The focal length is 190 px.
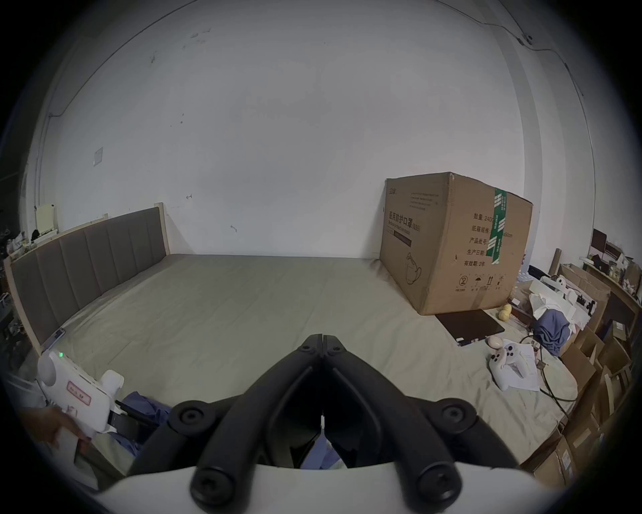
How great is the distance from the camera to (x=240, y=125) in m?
0.896

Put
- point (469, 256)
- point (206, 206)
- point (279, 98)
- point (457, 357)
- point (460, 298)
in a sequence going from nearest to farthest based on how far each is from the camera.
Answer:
point (457, 357) → point (469, 256) → point (460, 298) → point (279, 98) → point (206, 206)

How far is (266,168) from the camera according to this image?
997 mm

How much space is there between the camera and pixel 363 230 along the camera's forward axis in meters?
1.128

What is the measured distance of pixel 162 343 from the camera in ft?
1.277

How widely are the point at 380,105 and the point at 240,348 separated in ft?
4.378

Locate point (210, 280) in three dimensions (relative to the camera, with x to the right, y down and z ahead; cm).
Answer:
(-51.1, 10.7, 78.7)

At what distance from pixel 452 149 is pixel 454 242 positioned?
2.937 feet

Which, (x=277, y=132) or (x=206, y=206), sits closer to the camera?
(x=277, y=132)

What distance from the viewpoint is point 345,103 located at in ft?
2.826

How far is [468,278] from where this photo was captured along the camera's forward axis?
1.819 feet

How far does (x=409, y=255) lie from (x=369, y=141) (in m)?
0.695

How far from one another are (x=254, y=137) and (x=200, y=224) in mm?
658

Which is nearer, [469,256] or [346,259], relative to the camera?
[469,256]

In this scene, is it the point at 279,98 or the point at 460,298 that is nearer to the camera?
the point at 460,298

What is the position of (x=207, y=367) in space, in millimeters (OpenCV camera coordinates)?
(-274, 268, 360)

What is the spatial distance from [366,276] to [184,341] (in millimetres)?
807

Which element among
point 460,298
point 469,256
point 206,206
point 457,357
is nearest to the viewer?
point 457,357

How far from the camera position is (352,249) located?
3.825ft

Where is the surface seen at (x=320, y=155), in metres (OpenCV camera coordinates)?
(0.002, -0.577, 0.976)

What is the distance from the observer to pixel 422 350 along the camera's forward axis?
44.5 cm

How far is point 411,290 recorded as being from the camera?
702 millimetres

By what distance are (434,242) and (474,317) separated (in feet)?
1.186
